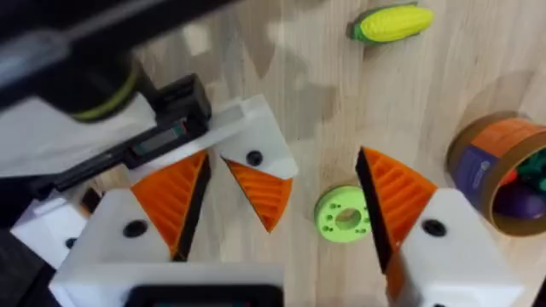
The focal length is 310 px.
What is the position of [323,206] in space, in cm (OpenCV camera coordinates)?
(6.4, 7.9, 42.3)

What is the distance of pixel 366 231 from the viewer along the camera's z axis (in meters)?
0.450

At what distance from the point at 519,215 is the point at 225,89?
0.391m

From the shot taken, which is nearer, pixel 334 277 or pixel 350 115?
pixel 350 115

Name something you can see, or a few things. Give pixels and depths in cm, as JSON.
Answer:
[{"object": "bucket", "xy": [499, 175], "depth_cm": 34.5}, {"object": "vegetable", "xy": [392, 23], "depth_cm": 32.3}]

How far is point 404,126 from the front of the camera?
1.341 ft

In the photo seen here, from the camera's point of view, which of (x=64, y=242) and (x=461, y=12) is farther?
(x=461, y=12)

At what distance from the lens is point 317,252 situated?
0.483m

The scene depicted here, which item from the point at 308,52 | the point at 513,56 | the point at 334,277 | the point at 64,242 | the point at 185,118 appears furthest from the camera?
the point at 334,277

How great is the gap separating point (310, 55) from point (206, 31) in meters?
0.117

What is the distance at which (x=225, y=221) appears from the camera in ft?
1.423

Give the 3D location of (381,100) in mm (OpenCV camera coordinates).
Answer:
(130, -60, 388)

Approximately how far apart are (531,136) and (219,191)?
0.370m

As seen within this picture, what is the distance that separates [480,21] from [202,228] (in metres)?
0.435

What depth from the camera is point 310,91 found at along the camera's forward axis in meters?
0.370

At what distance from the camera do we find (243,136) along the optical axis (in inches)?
7.33

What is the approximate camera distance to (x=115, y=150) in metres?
0.165

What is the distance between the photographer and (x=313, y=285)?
1.682 feet
